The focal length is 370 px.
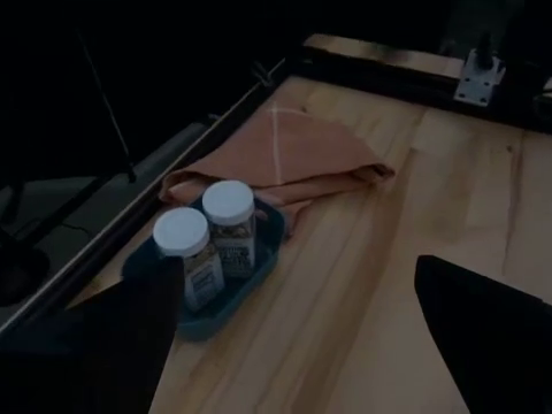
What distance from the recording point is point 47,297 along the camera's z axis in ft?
1.216

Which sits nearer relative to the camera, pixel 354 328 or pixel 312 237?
pixel 354 328

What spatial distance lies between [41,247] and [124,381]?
1.718 metres

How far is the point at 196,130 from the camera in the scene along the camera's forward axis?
1.991 m

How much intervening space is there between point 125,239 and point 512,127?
1.901ft

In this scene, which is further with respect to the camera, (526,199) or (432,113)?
(432,113)

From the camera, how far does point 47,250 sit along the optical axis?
149.9 cm

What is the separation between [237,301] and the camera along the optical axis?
1.151ft

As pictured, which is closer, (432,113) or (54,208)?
(432,113)

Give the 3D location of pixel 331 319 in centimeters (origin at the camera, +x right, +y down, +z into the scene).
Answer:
(5.5, 11.0, 36.6)

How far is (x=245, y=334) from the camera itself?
0.357 meters

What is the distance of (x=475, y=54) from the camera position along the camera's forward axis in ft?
2.261

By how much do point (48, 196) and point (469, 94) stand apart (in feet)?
5.814

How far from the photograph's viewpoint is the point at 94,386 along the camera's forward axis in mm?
60

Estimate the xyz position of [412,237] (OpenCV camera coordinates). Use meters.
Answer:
(0.157, 0.035, 0.432)

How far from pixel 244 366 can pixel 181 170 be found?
9.57 inches

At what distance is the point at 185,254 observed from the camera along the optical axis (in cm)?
29.9

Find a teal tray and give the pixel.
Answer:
(188, 316)
